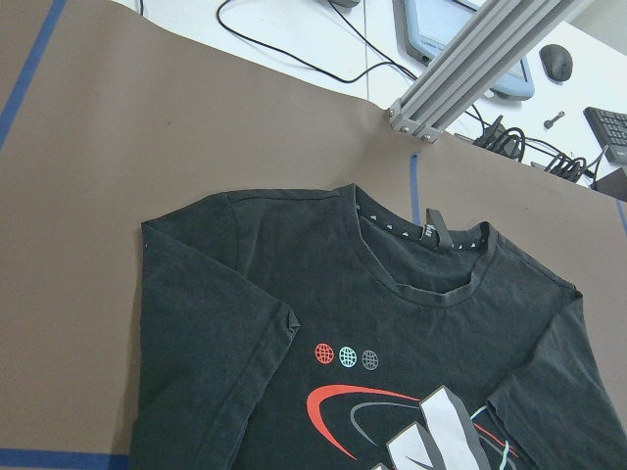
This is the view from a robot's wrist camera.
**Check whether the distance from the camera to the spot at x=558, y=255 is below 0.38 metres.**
No.

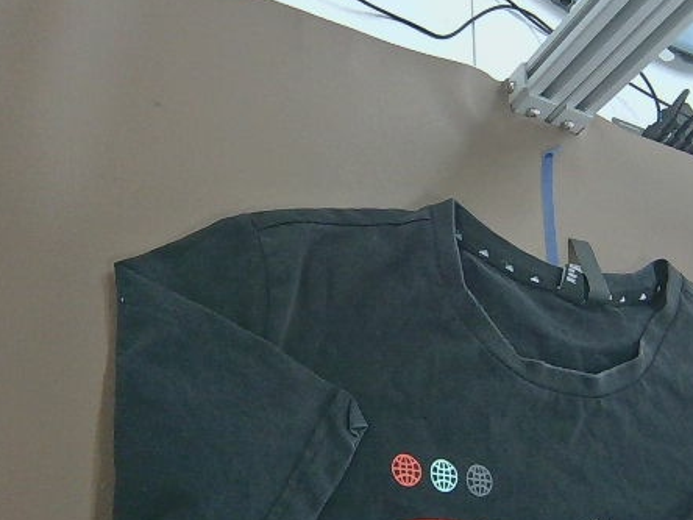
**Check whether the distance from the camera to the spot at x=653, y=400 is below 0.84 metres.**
Yes.

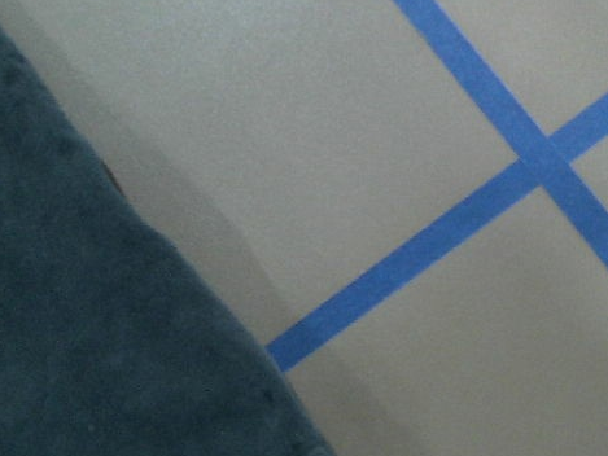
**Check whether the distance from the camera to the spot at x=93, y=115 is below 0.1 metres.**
No.

